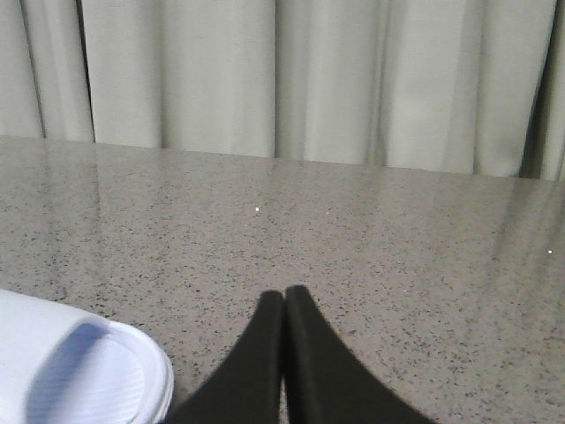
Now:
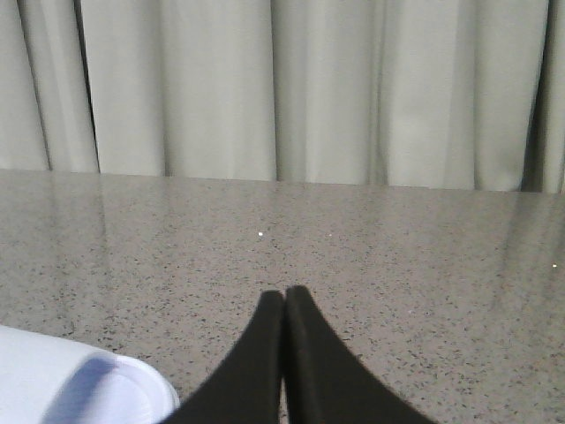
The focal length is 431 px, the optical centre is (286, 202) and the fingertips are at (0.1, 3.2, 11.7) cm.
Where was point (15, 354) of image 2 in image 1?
[5, 316]
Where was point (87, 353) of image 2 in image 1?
[80, 318]
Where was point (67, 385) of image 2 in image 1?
[58, 349]
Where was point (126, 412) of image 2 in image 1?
[118, 377]
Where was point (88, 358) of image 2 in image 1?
[81, 322]
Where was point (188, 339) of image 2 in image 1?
[182, 309]
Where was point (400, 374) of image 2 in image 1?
[393, 351]
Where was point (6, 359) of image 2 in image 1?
out of view
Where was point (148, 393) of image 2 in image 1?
[141, 359]
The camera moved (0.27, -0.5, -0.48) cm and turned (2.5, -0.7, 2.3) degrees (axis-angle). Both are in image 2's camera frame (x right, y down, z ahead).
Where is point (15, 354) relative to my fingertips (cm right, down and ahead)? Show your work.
Match in image 1: (5, 316)
Lens distortion: small
Without the rotation = (5, 316) rotated by (-2.5, 0.7, -2.3) degrees = (14, 347)
Shift in y = 347 - 354 = -7 px, too small to triangulate
Depth ≈ 19.5 cm
Right of the camera ≈ -12.1 cm
Down from the camera ≈ 6.8 cm
From the fingertips = (right, down, depth) - fingertips = (-12.1, 6.8, 19.5) - (0.1, 3.2, 11.7) = (-12.2, 3.6, 7.8) cm
Between the fingers? no
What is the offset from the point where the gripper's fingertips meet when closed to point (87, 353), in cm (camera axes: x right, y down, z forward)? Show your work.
Match in image 1: (80, 318)
Lens distortion: small
Without the rotation = (80, 318) rotated by (-2.5, 0.7, -2.3) degrees = (89, 346)
Shift in y = 346 - 353 = -7 px, too small to triangulate
Depth ≈ 21.0 cm
Right of the camera ≈ -9.5 cm
Down from the camera ≈ 7.3 cm
From the fingertips = (right, down, depth) - fingertips = (-9.5, 7.3, 21.0) - (0.1, 3.2, 11.7) = (-9.6, 4.1, 9.3) cm
Between the fingers? no
